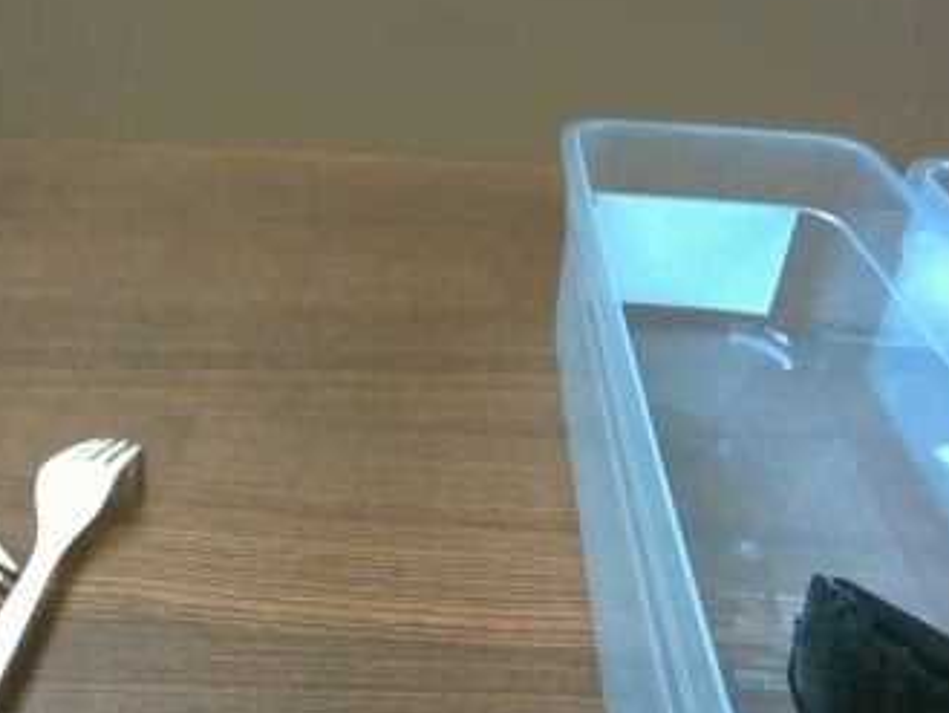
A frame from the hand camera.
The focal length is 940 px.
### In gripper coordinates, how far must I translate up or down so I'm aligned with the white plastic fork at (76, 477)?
Go 5.3 in down.

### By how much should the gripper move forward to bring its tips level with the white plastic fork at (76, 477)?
Around 7.8 in forward.

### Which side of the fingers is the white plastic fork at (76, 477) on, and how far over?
Maybe 3.9 in to the left.

